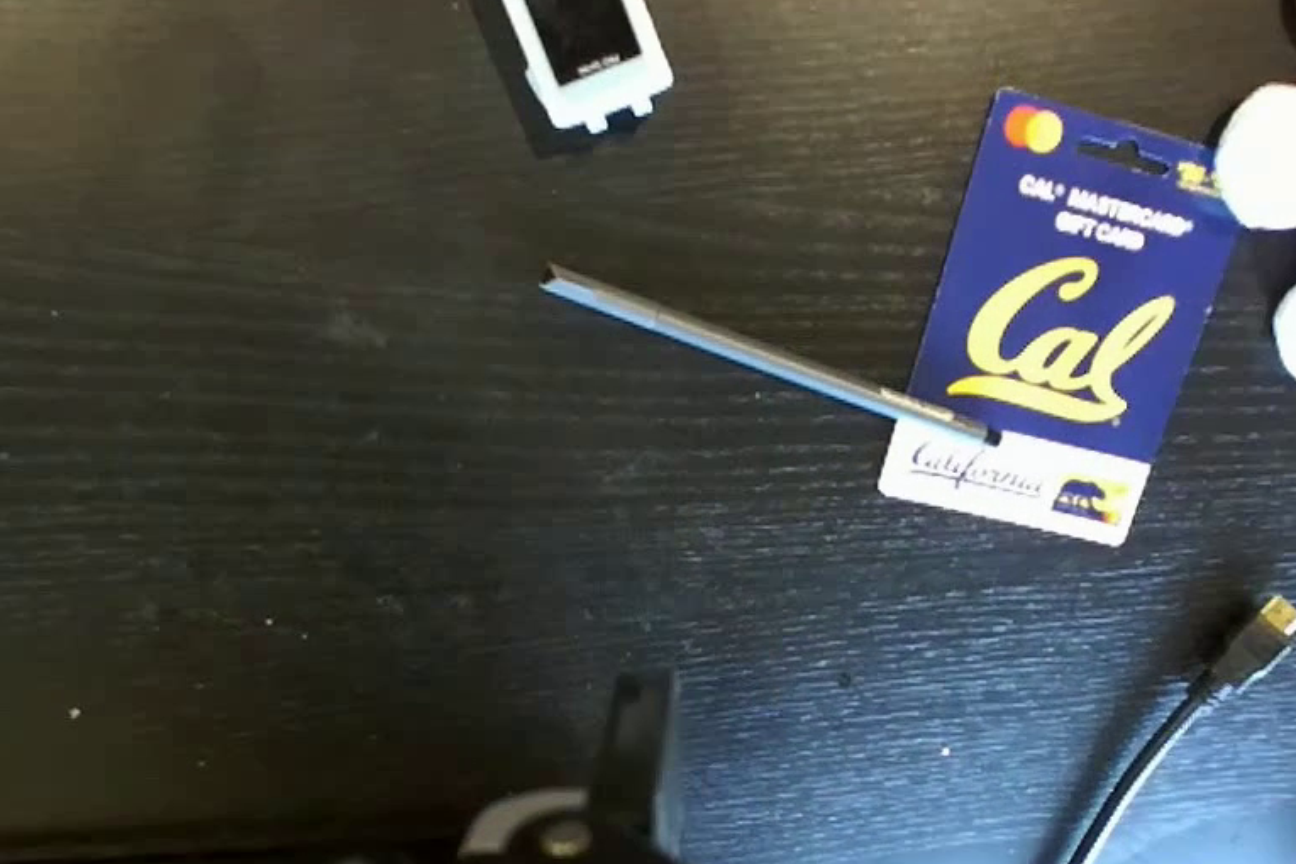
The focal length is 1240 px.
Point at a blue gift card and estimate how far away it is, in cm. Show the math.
Position in the image: (1095, 227)
Opposite edges: (1010, 521), (1127, 124)
Size in the image = √((1127 - 1010)² + (521 - 124)²) = 414 px
Real size ≈ 13.3 cm
Distance from the camera = focal length × real size / size in the image = 1240 × 13.3 / 414 = 39.8 cm
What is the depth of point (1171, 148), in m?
0.392
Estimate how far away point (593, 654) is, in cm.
44.4
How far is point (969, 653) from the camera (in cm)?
46.1
